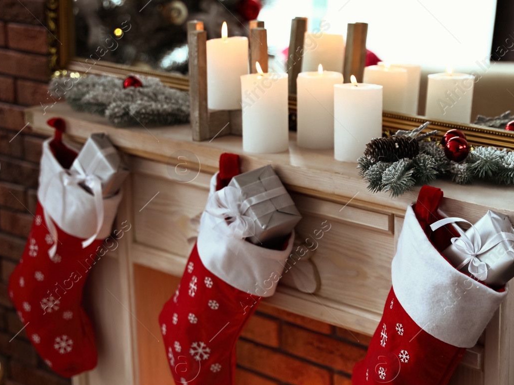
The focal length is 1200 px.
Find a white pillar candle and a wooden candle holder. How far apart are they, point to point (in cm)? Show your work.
White pillar candle: at (265, 112), depth ≈ 165.7 cm
Wooden candle holder: at (199, 82), depth ≈ 172.9 cm
Offset in the image plane ≈ 10.9 cm
Depth offset = 172.9 - 165.7 = 7.2 cm
Total distance = √(offset in the image plane² + depth offset²) = √(10.9² + 7.2²) = 13.1 cm
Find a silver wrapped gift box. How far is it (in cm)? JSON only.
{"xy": [489, 251], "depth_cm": 138.2}
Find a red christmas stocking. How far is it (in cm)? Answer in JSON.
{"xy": [417, 356], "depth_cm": 145.9}
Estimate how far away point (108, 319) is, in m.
2.016
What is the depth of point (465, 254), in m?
1.418
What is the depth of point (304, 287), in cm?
167.9
